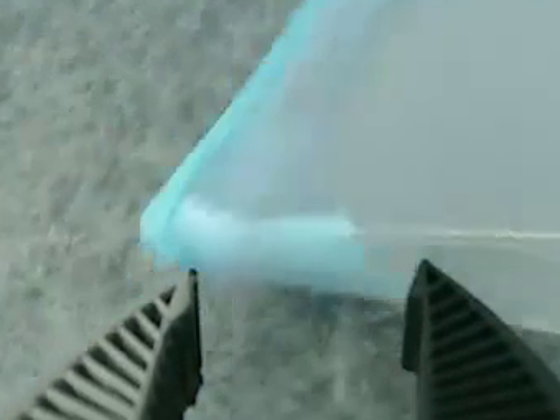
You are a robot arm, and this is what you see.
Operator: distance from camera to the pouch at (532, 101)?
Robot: ~17.4 centimeters.
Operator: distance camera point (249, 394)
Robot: ~17.8 centimeters.
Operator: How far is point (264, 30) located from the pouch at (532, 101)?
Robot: ~8.0 centimeters.
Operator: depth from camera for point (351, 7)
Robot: ~20.8 centimeters.
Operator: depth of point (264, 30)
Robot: ~21.3 centimeters.
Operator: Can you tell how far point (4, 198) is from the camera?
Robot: ~20.7 centimeters.
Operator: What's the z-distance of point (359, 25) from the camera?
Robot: ~20.3 centimeters.
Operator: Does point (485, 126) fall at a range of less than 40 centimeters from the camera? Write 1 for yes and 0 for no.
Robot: 1
